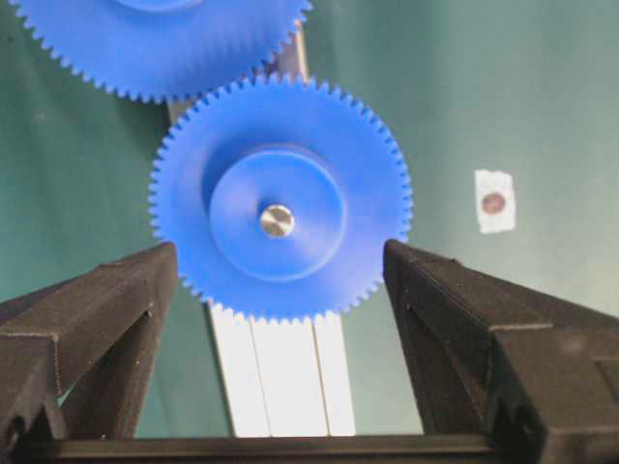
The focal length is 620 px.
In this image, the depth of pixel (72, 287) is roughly 12.6 centimeters.
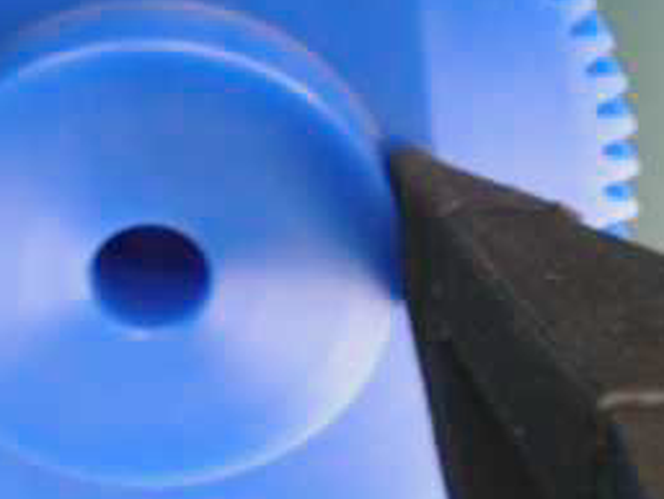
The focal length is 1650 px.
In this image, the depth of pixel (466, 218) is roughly 14.0 centimeters.
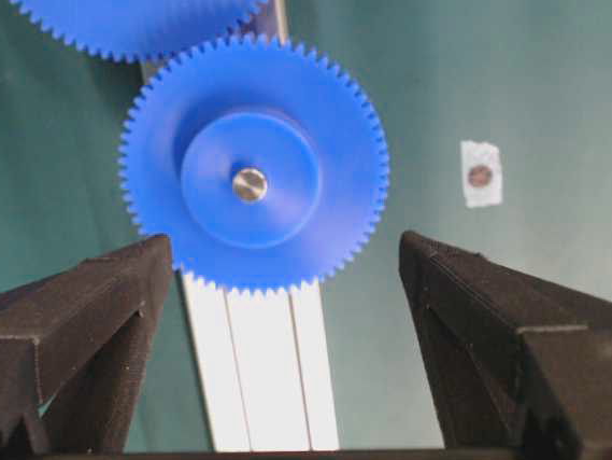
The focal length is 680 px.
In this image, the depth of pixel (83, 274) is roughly 13.3 centimeters.
